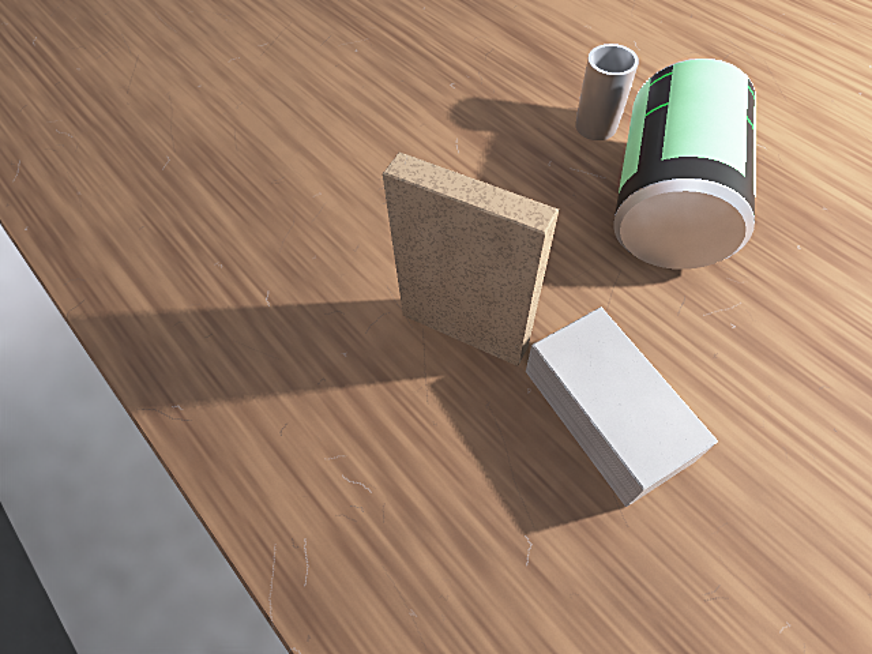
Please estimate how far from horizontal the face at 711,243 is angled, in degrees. 90 degrees.
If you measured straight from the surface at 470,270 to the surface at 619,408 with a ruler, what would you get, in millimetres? 98 mm.
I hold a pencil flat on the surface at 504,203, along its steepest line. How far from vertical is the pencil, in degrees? 90 degrees.
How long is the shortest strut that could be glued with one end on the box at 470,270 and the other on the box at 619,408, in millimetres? 5 mm.
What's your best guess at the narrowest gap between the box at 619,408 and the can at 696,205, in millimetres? 57 mm.
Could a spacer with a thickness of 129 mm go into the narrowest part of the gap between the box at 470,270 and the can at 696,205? No.
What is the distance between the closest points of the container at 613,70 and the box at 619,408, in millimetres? 162 mm.
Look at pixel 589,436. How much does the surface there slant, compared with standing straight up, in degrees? 0 degrees.
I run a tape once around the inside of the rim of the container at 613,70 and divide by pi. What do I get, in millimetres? 28 mm.
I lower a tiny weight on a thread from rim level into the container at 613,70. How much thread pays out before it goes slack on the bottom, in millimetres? 52 mm.
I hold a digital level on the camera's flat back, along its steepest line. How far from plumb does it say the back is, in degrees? 60 degrees.
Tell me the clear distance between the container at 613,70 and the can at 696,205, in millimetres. 8 mm.
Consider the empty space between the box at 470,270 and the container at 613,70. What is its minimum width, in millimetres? 175 mm.
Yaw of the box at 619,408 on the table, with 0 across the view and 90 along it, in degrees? 60 degrees.
